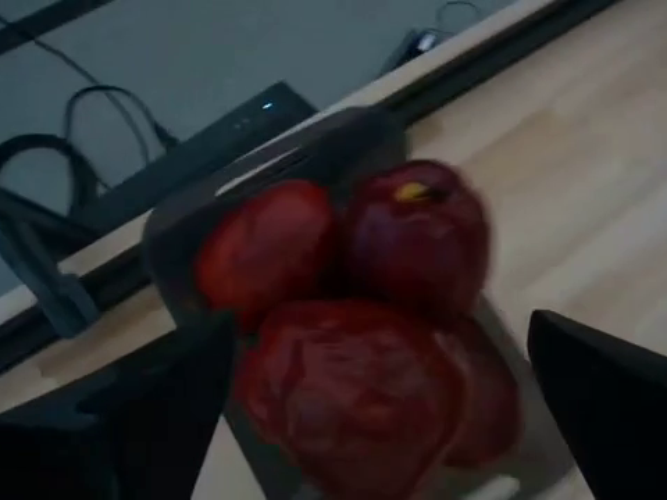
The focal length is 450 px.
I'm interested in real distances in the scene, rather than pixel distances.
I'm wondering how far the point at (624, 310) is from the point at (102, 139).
Estimated: 1.219 m.
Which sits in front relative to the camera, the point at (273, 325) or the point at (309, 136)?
The nearer one is the point at (273, 325).
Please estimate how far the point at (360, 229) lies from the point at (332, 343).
About 0.048 m, straight-line.
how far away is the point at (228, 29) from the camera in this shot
Approximately 1.244 m.
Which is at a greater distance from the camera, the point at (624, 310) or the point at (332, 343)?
The point at (624, 310), I'd say.
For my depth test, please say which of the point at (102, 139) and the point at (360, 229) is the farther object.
The point at (102, 139).
